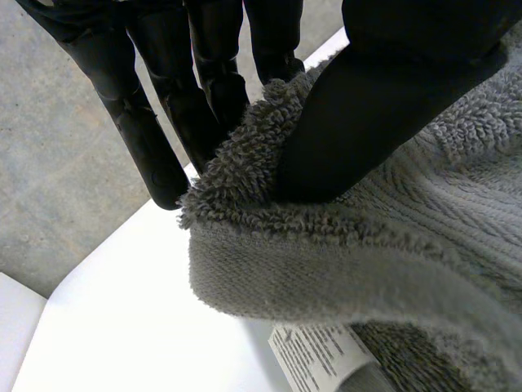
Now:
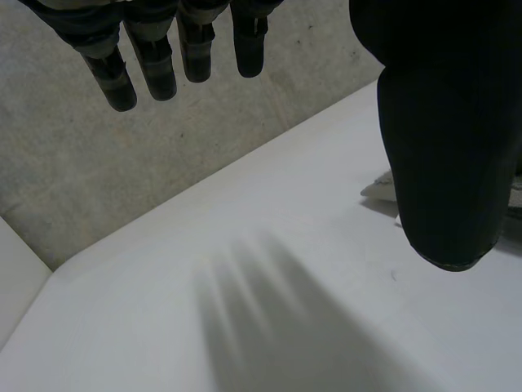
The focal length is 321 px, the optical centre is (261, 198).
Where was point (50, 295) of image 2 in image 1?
[47, 333]
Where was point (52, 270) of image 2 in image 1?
[46, 297]
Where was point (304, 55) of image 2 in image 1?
out of view
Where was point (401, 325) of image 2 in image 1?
out of view
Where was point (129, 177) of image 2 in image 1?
[112, 165]
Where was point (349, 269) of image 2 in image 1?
out of view
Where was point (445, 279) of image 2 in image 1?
out of view
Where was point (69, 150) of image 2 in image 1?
[26, 145]
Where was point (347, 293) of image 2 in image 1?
out of view
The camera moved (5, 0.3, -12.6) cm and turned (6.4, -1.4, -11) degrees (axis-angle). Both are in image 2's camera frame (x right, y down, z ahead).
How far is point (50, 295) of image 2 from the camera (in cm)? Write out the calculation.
Match in image 1: (47, 333)
Lens distortion: small
Without the rotation = (47, 333) rotated by (-6.4, 1.4, 11) degrees = (23, 329)
Parallax in y = 329 - 295 = 34 px
Pixels from centre = 329 - 198 = 131 px
Depth = (focal length * move down - pixels from centre * move ahead) / parallax = (321 * 0.3 - 131 * (-12.6)) / 34 = (96.3 - (-1650.6)) / 34 = 1746.9 / 34 = 51.4 cm
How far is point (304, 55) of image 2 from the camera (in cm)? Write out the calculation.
Match in image 1: out of view, so can't triangulate
Estimated depth ~ 68.3 cm
